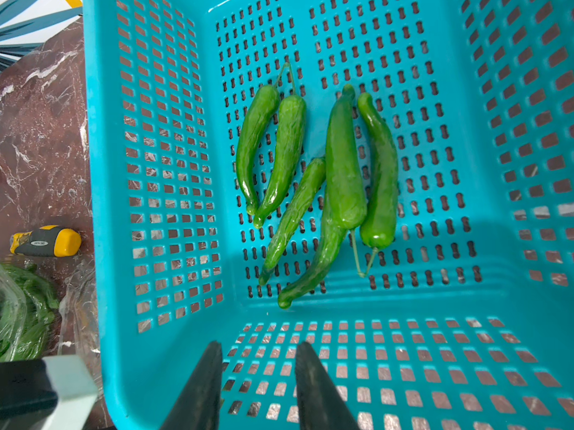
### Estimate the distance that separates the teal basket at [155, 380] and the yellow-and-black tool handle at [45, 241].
~0.258 metres

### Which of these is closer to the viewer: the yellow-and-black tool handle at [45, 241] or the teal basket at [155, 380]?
the teal basket

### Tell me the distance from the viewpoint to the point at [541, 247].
~0.154 metres

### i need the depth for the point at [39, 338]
~0.275 metres

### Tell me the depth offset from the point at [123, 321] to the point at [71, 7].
~0.175 metres

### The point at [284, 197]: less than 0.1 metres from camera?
no

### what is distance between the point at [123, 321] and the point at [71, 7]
~0.425 metres

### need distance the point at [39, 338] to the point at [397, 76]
~0.450 metres

